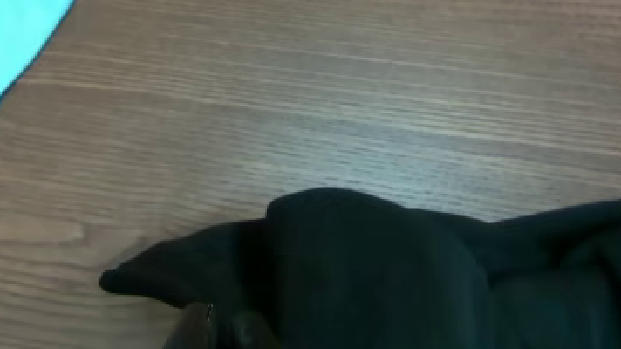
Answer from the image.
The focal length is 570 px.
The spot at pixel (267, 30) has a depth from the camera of 374mm.
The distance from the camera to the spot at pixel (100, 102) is 352mm.
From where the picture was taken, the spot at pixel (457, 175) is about 377mm away.
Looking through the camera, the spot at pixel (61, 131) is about 346mm away.
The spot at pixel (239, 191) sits 357mm from the camera.
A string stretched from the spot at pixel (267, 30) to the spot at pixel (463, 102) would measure 136mm.
